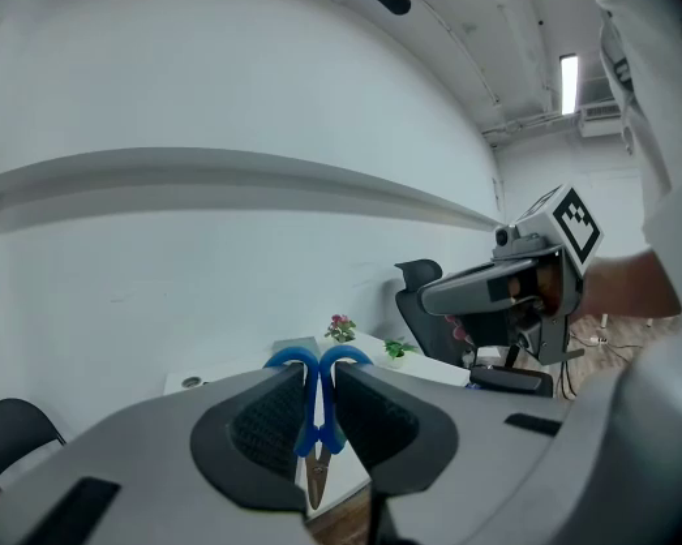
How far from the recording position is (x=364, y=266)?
1053 mm

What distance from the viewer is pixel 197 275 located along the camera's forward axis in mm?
567

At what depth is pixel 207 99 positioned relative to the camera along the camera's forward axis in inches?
15.95

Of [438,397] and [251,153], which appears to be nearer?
[438,397]

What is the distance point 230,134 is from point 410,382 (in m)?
0.70

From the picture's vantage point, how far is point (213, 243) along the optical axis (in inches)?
23.37

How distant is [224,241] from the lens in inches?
24.38

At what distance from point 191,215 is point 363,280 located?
842 millimetres

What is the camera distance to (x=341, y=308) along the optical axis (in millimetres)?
968

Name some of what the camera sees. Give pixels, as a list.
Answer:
- metal blades (316, 476)
- blue handles (320, 360)

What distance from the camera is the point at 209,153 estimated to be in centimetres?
45.7

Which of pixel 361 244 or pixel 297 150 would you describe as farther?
pixel 361 244

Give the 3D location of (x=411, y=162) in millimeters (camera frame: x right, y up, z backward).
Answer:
(430, 651, -1062)

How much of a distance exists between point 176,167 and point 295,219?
1.595ft

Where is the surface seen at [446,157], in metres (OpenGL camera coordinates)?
(0.901, 0.953, -1.425)

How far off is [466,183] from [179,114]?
2230mm

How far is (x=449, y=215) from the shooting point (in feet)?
5.78

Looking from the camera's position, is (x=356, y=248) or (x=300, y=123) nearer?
(x=300, y=123)
